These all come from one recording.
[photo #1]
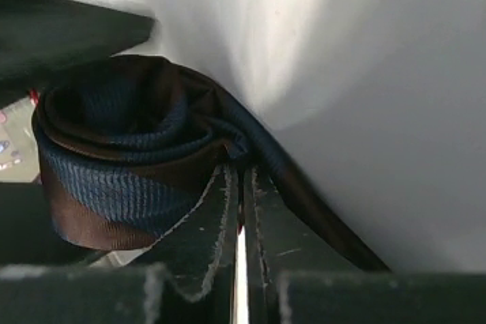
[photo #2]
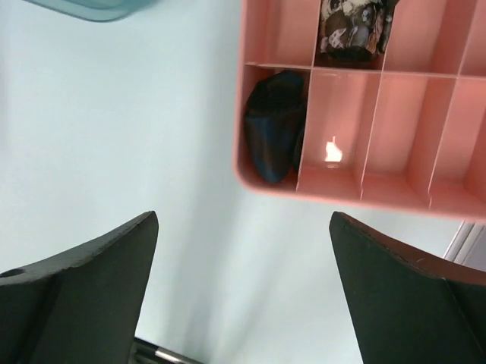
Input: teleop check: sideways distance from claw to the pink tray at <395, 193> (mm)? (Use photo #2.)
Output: 146 millimeters to the right, more or less.
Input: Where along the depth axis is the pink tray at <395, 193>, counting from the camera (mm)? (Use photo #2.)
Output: It's roughly 288 millimeters from the lens.
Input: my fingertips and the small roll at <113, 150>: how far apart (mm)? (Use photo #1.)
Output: Close to 36 millimeters.
